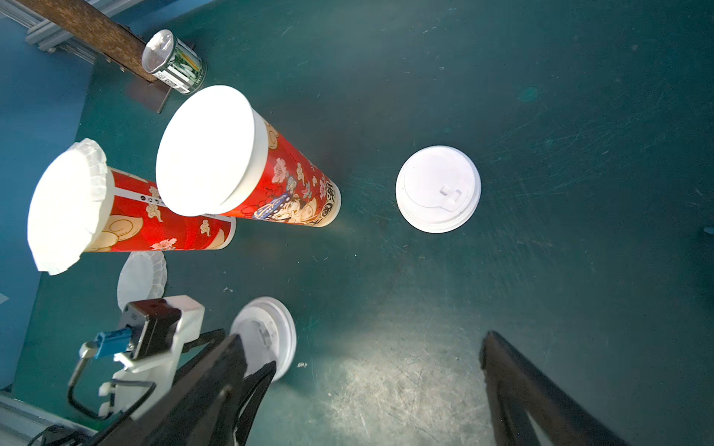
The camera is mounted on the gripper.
Suppose scene points in front of the lens get negative z values. Which object's z is the maximum of the two, the cup or the white lid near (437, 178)? -> the cup
Suppose a light puff of air blows the cup slightly toward the camera's left. Do the cup and the white lid end up closer together or further apart? -> further apart
Suppose the white lid stays put and the cup gets nudged away from it. Seen from the camera, does the cup slide right or left? -> left
